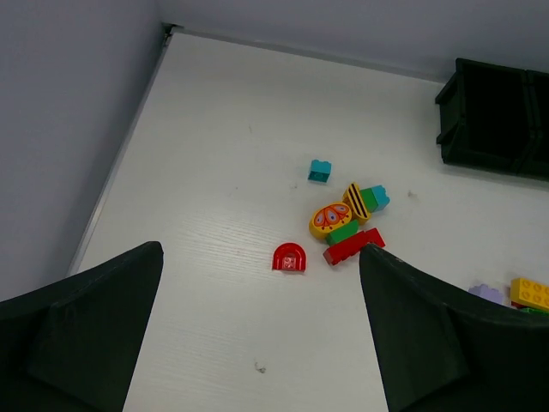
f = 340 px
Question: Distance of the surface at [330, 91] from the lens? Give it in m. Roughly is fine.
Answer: approx. 0.63 m

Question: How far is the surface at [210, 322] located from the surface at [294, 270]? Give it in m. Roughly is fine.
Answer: approx. 0.14 m

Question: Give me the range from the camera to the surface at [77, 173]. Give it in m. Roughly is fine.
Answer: approx. 0.50 m

